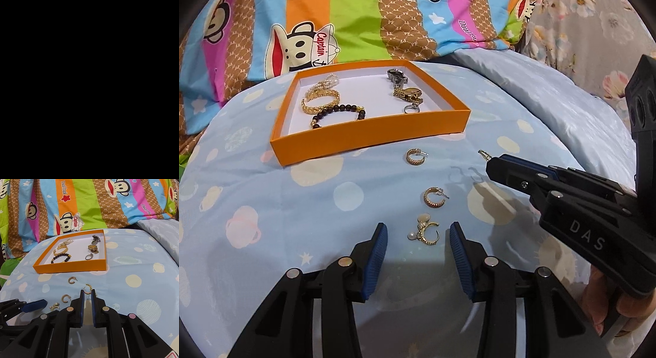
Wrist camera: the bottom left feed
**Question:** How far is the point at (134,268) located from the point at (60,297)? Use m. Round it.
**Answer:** 0.17m

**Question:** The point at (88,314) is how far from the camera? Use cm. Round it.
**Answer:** 13cm

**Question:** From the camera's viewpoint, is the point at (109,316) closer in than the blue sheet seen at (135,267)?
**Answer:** Yes

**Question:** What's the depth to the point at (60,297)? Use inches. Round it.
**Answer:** 6in

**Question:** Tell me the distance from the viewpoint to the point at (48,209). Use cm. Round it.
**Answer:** 46cm

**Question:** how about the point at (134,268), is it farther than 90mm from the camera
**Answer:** Yes

